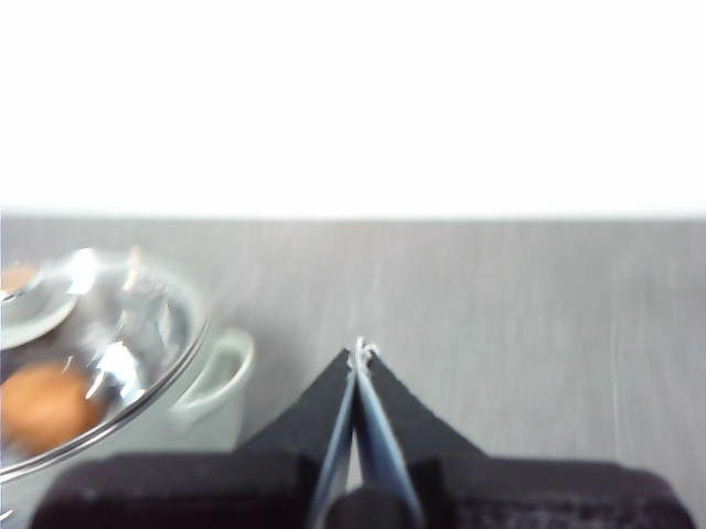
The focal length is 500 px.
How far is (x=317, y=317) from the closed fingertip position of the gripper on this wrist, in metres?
0.444

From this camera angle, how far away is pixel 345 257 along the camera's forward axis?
67.6 centimetres

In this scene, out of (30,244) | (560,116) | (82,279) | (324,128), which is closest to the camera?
(82,279)

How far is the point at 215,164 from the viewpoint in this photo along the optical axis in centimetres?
79.3

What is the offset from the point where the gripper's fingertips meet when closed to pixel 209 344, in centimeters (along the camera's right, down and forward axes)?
(-11.0, 3.3, 22.7)

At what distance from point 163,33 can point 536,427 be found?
2.230ft

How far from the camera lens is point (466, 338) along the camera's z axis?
0.521m

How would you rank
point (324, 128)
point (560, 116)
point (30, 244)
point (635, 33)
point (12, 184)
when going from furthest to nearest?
point (12, 184), point (30, 244), point (324, 128), point (560, 116), point (635, 33)

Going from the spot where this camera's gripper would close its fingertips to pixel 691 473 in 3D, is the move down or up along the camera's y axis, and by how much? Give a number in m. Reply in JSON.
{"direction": "down", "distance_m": 0.134}

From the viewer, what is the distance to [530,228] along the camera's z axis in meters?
0.694

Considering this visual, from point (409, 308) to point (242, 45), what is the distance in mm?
429

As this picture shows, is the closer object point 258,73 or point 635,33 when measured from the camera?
point 635,33

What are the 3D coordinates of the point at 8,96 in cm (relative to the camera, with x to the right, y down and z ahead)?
(-56.7, -26.8, 79.7)

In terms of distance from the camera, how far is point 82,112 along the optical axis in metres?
0.788

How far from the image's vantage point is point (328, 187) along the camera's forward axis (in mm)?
786

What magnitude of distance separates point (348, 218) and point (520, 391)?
1.310ft

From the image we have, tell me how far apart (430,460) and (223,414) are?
0.335m

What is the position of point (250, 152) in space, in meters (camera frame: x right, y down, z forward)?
(-0.172, -0.172, 0.773)

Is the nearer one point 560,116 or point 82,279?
point 82,279

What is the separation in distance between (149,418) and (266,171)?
0.533 metres

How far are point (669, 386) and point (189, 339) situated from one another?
41.3cm

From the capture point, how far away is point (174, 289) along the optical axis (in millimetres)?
416

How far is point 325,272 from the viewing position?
0.649m

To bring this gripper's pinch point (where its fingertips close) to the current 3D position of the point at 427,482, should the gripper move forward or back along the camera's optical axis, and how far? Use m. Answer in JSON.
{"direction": "back", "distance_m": 0.071}

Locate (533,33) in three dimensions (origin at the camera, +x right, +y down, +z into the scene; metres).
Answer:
(0.209, -0.279, 0.608)

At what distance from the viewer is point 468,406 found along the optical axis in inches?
17.67

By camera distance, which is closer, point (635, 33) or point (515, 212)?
point (635, 33)
